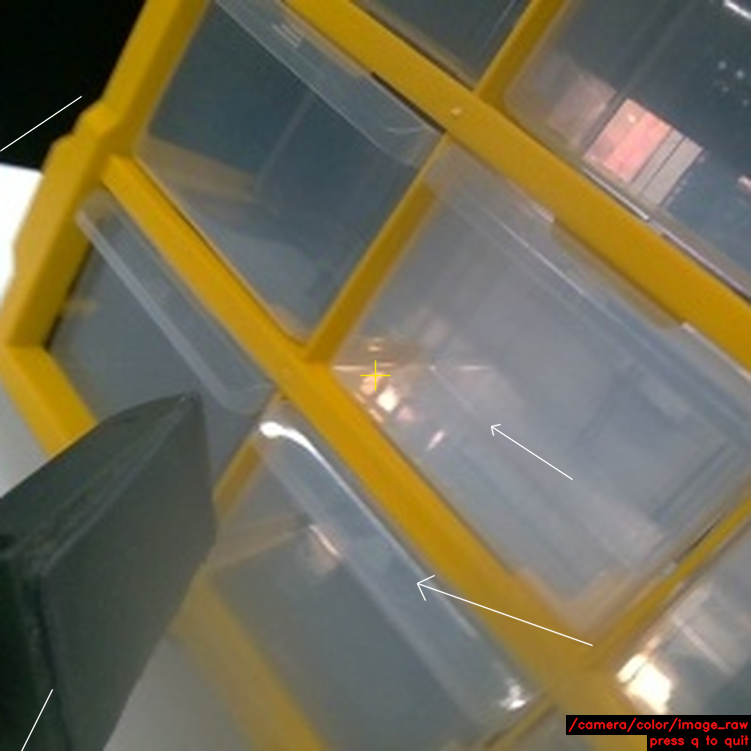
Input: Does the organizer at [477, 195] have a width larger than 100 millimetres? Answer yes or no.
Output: No
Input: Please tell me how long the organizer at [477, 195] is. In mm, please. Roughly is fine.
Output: About 112 millimetres
